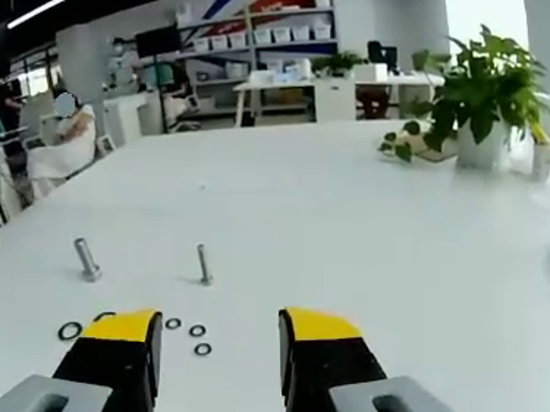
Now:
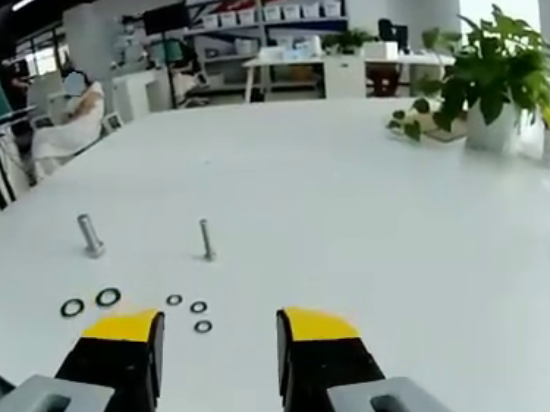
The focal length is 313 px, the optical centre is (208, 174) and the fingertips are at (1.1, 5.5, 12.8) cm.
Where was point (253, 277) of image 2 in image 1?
[250, 296]
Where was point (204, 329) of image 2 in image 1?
[203, 352]
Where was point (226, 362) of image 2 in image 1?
[225, 381]
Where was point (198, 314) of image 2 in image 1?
[197, 337]
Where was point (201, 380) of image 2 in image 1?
[201, 400]
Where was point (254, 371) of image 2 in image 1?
[253, 389]
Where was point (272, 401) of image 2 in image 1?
[272, 411]
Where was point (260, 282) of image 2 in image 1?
[257, 299]
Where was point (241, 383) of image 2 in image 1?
[240, 400]
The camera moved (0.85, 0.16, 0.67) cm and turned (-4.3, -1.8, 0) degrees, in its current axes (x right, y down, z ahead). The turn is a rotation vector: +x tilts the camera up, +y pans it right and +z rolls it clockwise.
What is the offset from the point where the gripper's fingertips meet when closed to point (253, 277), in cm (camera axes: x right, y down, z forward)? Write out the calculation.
Match in image 1: (250, 296)
Lens distortion: small
With the camera's turn undone = (250, 296) rotated by (4.3, 1.8, 0) degrees = (259, 270)
Shift in y = 270 − 277 = -7 px, too small to triangulate
Depth ≈ 36.5 cm
Right of the camera ≈ 5.4 cm
Down from the camera ≈ 12.7 cm
Offset = (right, down, depth) − fingertips = (5.4, 12.7, 36.5) − (1.1, 5.5, 12.8) = (4.3, 7.2, 23.7) cm
Between the fingers? no
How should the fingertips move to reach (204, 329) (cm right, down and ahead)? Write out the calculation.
Match in image 1: (203, 352)
Lens distortion: too large to triangulate
Depth ≈ 30.4 cm
Right of the camera ≈ -0.4 cm
Down from the camera ≈ 16.5 cm
Offset = (right, down, depth) − fingertips = (-0.4, 16.5, 30.4) − (1.1, 5.5, 12.8) = (-1.5, 11.0, 17.6) cm
Between the fingers? no
